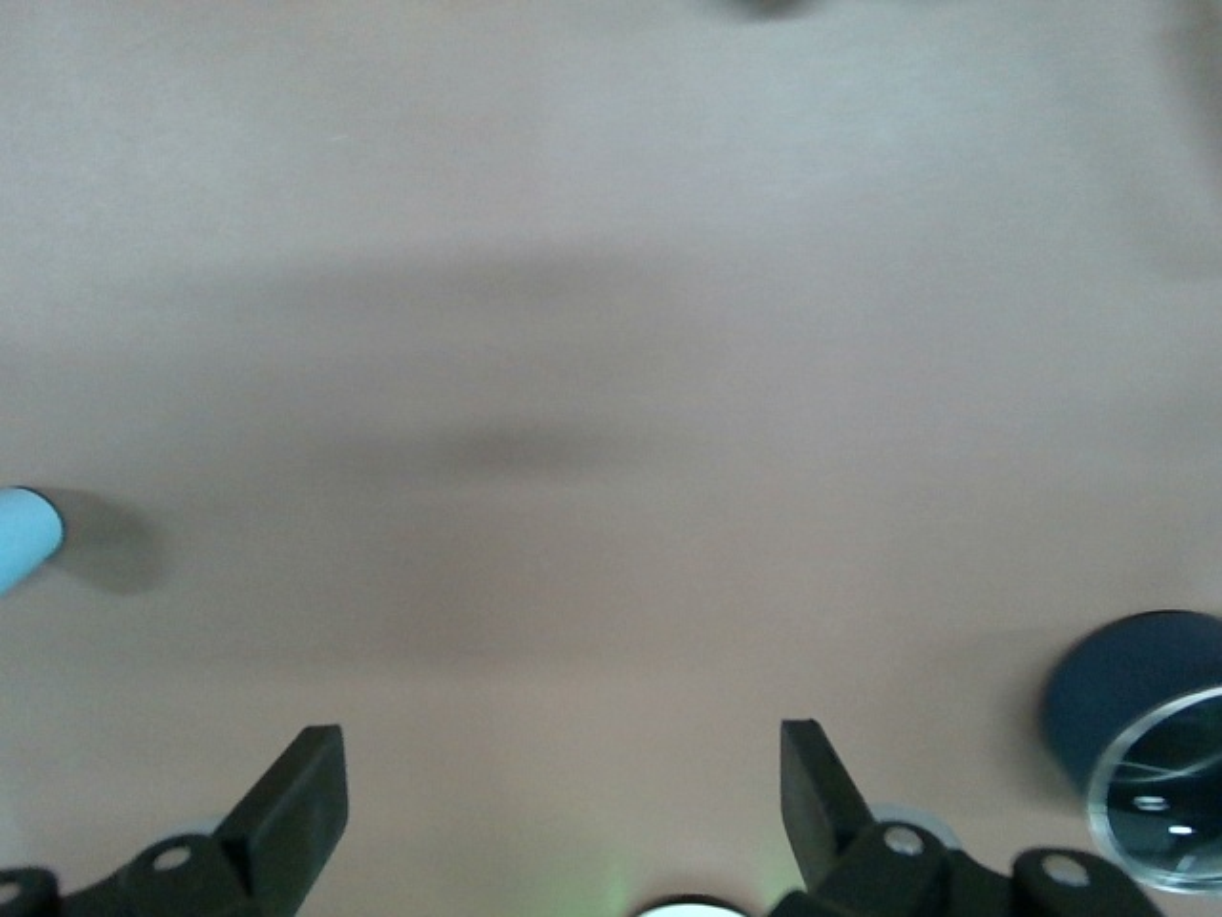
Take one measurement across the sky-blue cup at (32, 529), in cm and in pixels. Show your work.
True size ≈ 6.1 cm
Opposite edges: (32, 490), (32, 574)
Size in the image = 574 − 490 = 84 px
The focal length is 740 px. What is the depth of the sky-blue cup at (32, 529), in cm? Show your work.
Distance = focal length × true size / size in the image = 740 × 6.1 / 84 = 53.7 cm
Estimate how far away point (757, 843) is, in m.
0.627
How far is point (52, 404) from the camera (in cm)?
52.3
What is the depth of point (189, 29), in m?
0.432
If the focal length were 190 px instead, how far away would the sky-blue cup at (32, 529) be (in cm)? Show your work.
Distance = focal length × true size / size in the image = 190 × 6.1 / 84 = 13.8 cm
